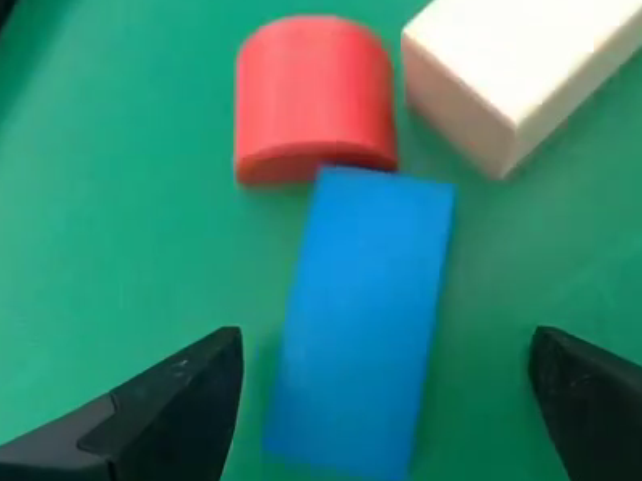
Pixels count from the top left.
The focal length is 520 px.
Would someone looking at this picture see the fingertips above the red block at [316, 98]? No
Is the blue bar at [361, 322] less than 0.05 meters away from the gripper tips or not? Yes
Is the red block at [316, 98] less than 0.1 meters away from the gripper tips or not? Yes
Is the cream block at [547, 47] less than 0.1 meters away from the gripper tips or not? Yes
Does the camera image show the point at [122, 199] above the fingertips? Yes
